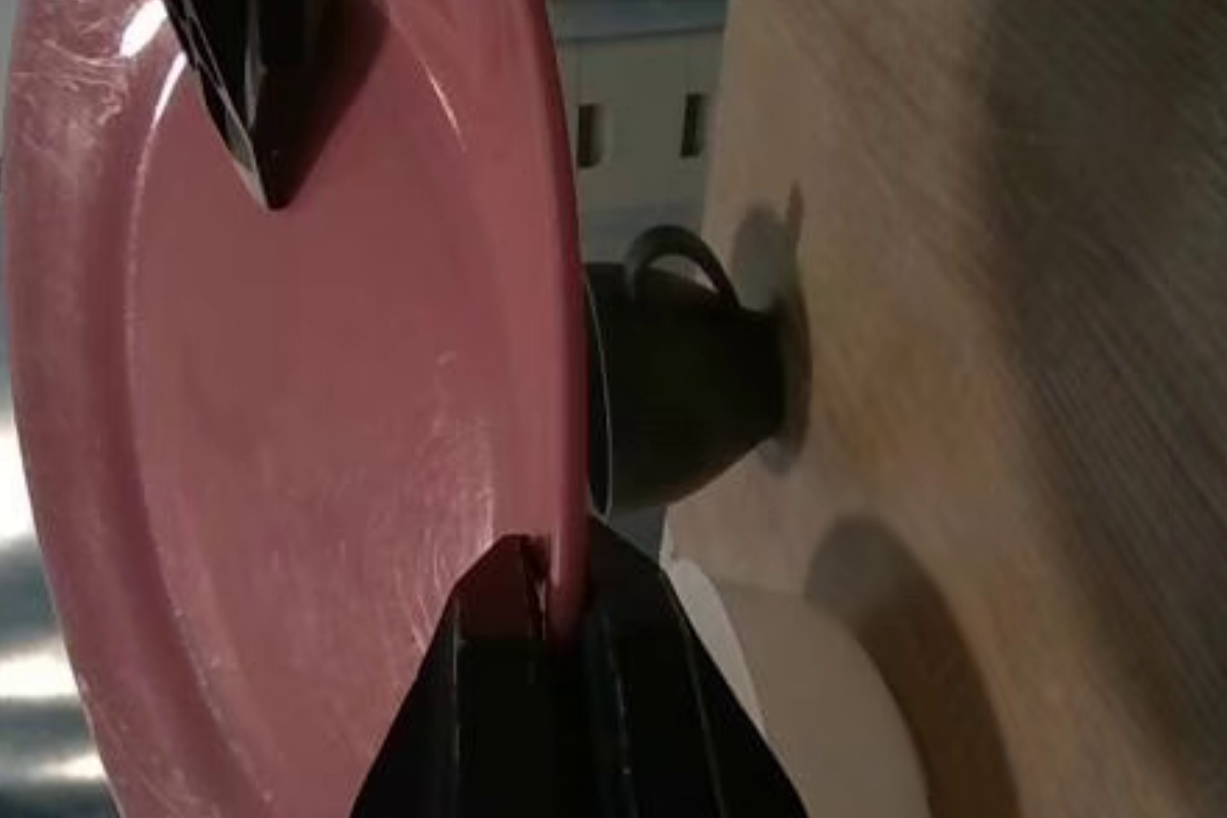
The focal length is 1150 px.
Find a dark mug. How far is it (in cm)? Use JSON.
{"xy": [680, 360], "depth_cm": 36.6}
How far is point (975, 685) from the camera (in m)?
0.28
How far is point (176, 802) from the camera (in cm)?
20.2
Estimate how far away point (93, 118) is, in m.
0.21
